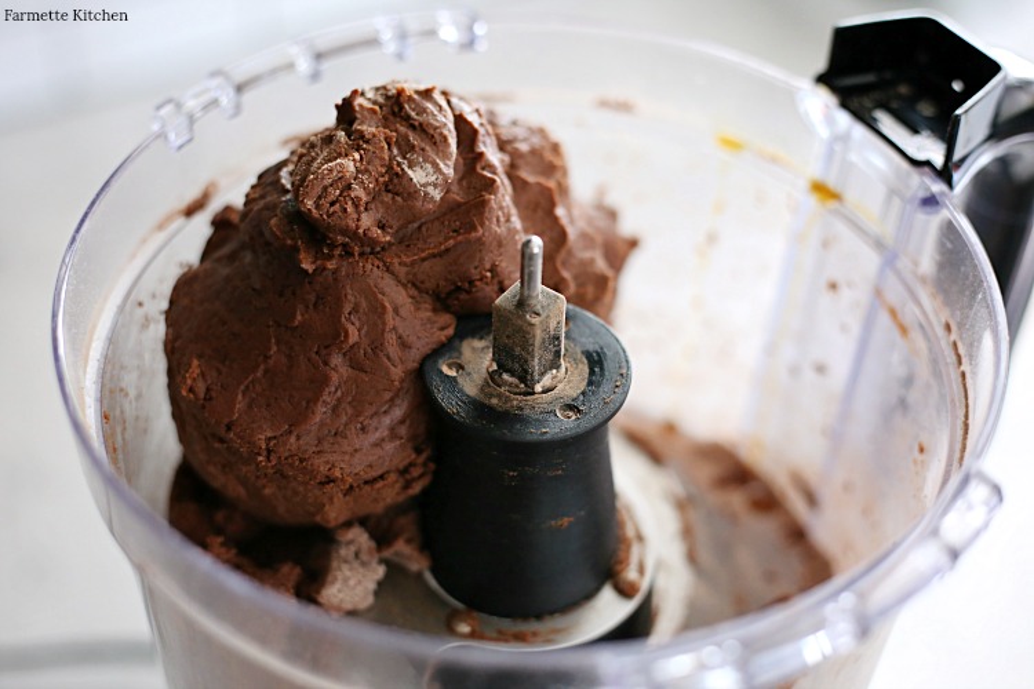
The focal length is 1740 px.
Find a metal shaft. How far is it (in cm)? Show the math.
Location: (528, 330)
Opposite edges: (525, 393), (532, 236)
Size in the image = √((532 − 525)² + (393 − 236)²) = 157 px
True size ≈ 3.5 cm
Depth = focal length × true size / size in the image = 1740 × 3.5 / 157 = 38.8 cm
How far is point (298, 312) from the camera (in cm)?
39.6
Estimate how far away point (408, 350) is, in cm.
40.3
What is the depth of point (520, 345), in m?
0.39
